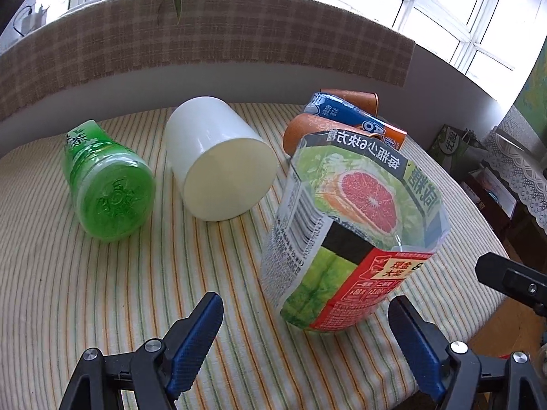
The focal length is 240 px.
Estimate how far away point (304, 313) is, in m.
0.123
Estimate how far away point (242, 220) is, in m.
0.192
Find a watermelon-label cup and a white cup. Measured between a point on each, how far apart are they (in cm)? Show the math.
Watermelon-label cup: pixel (351, 252), depth ≈ 8.4 cm
White cup: pixel (223, 166), depth ≈ 14.7 cm
Gap across the image ≈ 8.5 cm
Depth gap = 14.7 − 8.4 = 6.3 cm
Straight-line distance = √(gap across the image² + depth gap²) = √(8.5² + 6.3²) = 10.6 cm
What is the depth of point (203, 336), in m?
0.086
